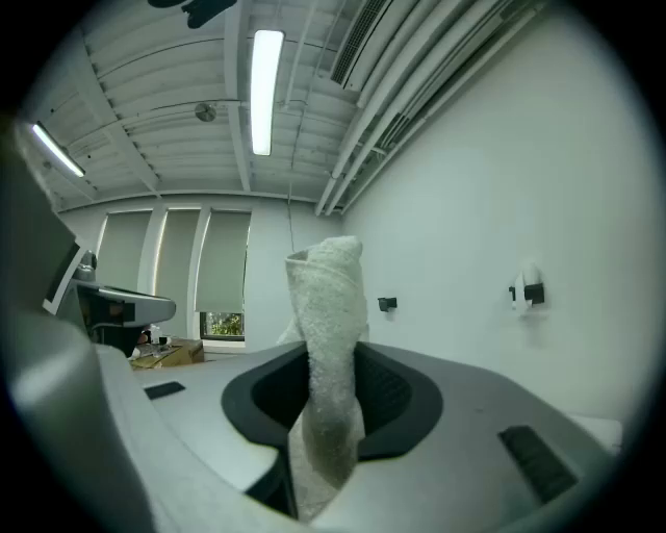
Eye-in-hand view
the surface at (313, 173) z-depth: 2.232 meters.
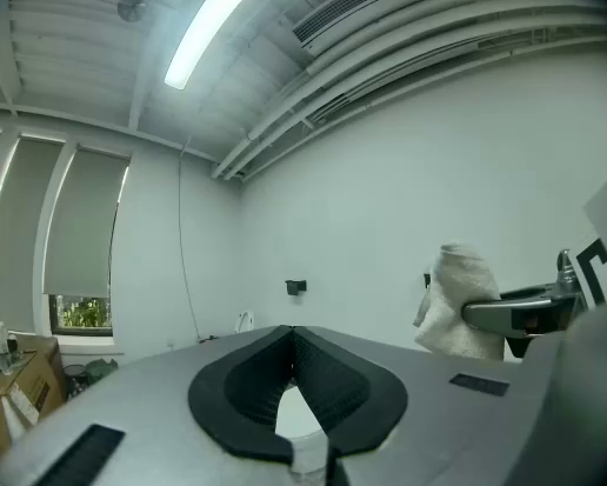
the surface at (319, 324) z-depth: 1.524 meters.
